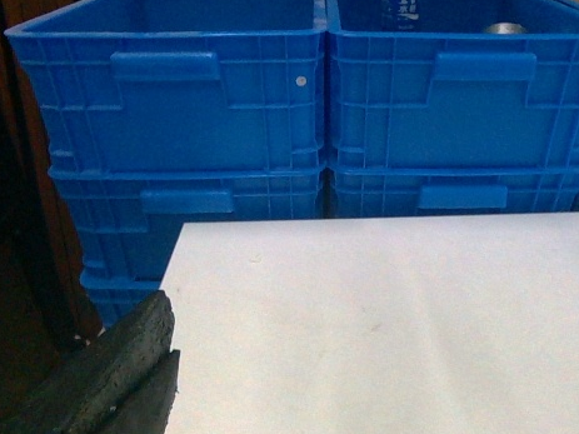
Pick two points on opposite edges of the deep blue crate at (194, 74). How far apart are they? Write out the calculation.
Physical size: about 29.2 cm
Endpoints: (30, 77), (322, 73)
Apparent size = sqrt((322 - 30)^2 + (77 - 73)^2) = 292 px
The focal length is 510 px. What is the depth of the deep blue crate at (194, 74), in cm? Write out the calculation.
Distance = focal length * physical size / apparent size = 510 * 29.2 / 292 = 51.0 cm
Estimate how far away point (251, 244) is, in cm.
54.7
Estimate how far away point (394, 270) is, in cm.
51.2
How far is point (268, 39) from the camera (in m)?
0.494
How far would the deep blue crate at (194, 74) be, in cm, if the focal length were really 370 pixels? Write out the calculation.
Distance = focal length * physical size / apparent size = 370 * 29.2 / 292 = 37.0 cm
